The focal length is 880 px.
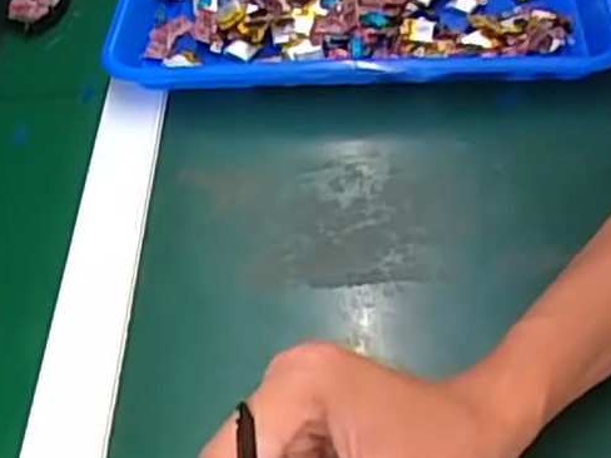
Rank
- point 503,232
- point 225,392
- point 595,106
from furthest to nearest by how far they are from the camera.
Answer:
point 595,106 → point 503,232 → point 225,392

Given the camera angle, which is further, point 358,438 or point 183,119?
point 183,119

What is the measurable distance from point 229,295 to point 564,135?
8.77 inches

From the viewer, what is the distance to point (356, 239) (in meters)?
0.483

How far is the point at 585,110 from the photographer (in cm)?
53.3

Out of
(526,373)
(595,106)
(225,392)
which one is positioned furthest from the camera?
(595,106)

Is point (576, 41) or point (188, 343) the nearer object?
point (188, 343)

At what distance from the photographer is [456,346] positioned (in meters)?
0.436

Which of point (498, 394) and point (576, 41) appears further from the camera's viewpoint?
point (576, 41)

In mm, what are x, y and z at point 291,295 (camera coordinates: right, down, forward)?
(-8, 35, 461)

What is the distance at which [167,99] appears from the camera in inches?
22.68

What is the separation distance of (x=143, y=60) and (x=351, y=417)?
1.142 ft

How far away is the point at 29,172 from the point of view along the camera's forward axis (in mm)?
547

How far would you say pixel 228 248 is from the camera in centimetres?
48.5

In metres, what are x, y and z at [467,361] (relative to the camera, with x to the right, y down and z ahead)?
(0.080, 0.066, 0.433)

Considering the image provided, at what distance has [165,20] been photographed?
61.8 cm

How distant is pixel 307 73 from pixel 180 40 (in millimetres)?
104

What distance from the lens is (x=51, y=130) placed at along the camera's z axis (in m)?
0.568

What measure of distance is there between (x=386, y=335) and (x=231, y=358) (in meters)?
0.079

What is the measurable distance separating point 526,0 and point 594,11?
5.2 cm

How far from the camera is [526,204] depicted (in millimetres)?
496

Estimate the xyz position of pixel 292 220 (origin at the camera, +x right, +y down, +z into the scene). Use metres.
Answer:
(-0.007, -0.004, 0.497)

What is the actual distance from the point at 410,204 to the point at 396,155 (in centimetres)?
4.2
